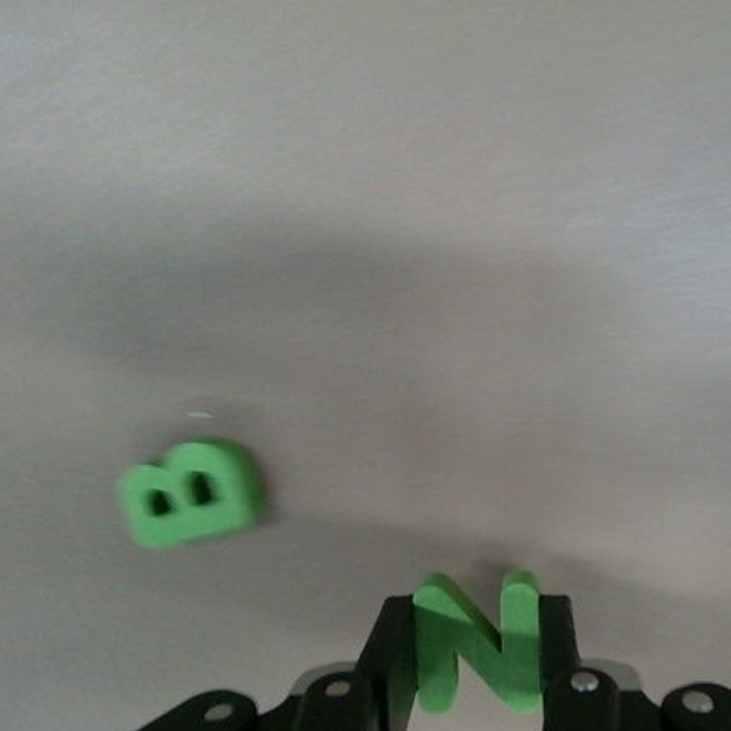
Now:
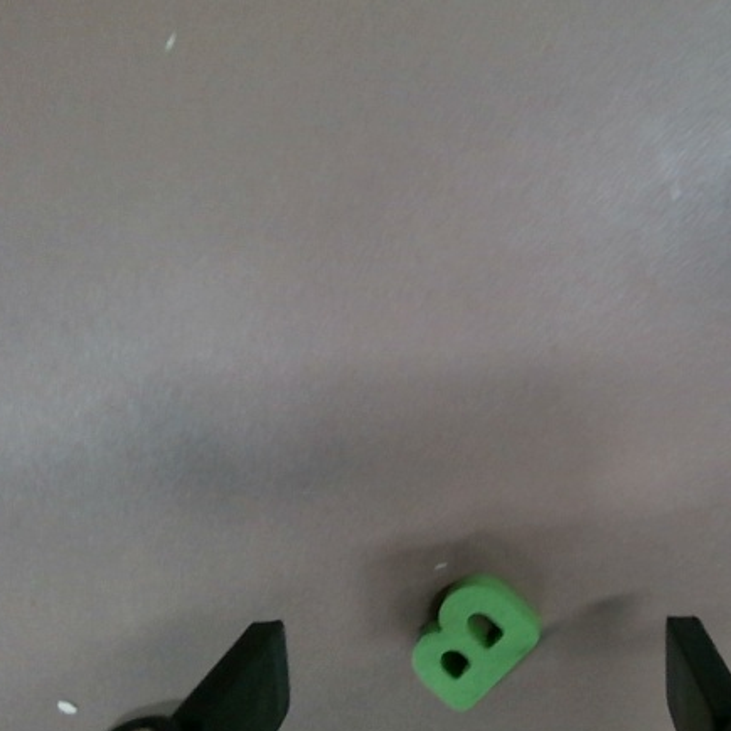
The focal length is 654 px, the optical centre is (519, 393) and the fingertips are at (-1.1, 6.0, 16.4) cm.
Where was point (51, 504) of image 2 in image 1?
out of view
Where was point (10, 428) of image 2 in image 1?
out of view
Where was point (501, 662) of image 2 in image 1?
[200, 525]
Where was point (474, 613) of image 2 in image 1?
[198, 471]
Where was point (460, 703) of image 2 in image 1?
[145, 539]
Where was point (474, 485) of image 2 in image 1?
[268, 362]
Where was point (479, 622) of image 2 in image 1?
[198, 480]
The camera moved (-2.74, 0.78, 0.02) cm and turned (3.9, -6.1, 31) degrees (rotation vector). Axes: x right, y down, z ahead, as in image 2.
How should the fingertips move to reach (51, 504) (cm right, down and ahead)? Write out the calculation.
Same point in image 1: out of view, so can't triangulate
Depth by eye: about 17.1 cm
Right of the camera: about -12.4 cm
Down from the camera: about 2.9 cm
From the fingertips = (right, down, depth) - fingertips = (-12.4, 2.9, 17.1) - (-1.1, 6.0, 16.4) = (-11.3, -3.1, 0.7) cm
Between the fingers? no
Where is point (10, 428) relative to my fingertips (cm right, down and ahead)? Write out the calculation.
Same point in image 1: out of view, so can't triangulate
Depth by eye: about 16.9 cm
Right of the camera = (x - centre x) * depth / focal length = (10 - 519) * 16.9 / 654 = -13.2 cm
Down from the camera = (y - centre y) * depth / focal length = (428 - 393) * 16.9 / 654 = 0.9 cm
From the fingertips = (right, down, depth) - fingertips = (-13.2, 0.9, 16.9) - (-1.1, 6.0, 16.4) = (-12.1, -5.1, 0.5) cm
Between the fingers? no
